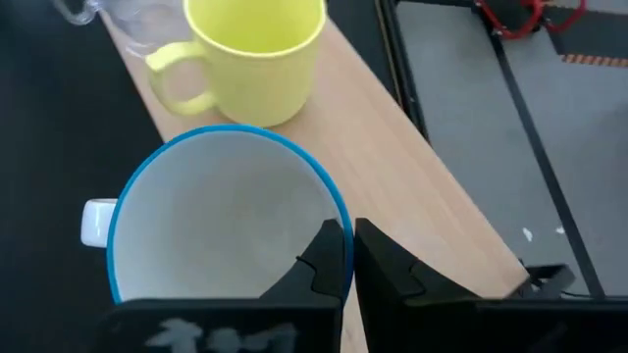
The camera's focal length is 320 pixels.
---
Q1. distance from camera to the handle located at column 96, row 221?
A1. 0.131m.

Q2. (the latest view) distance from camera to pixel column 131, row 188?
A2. 0.114m.

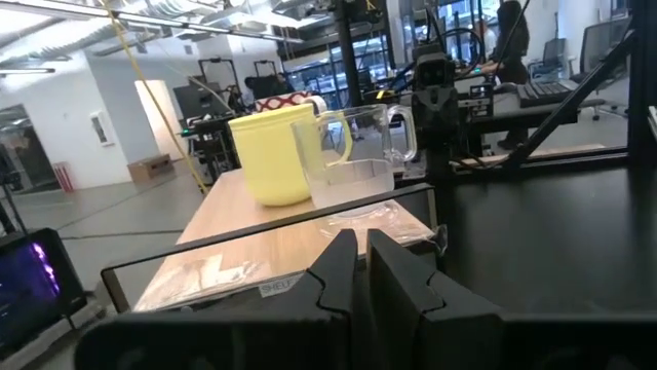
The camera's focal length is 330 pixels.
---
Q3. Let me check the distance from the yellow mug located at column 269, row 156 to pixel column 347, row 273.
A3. 0.243m.

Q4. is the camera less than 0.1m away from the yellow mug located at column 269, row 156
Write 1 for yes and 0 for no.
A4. 0

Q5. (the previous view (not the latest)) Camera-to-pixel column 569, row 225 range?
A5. 1.415m.

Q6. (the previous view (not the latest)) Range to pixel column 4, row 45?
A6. 0.421m.

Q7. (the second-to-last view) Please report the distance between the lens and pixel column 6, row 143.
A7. 0.371m.

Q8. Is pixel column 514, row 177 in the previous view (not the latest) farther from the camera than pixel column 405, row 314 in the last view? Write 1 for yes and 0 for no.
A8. 1

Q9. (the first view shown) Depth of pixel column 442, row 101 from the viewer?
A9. 1.598m.

